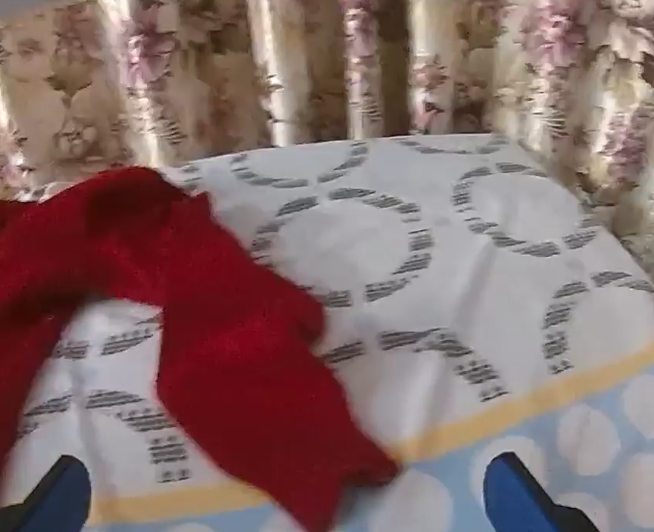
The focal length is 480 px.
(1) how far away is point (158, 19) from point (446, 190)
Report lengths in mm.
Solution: 437mm
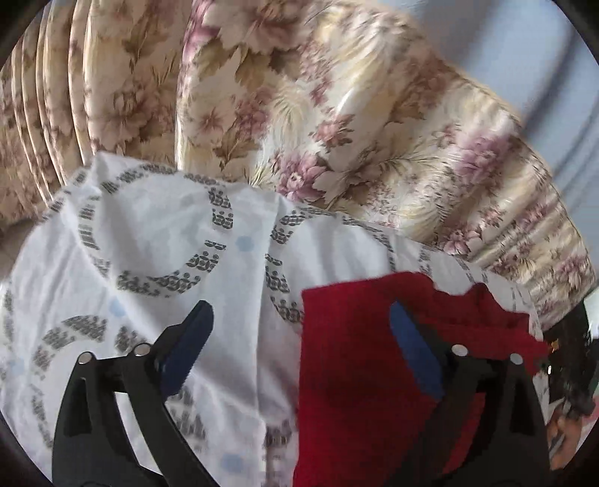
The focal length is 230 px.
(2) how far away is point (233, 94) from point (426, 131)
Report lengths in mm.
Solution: 334mm
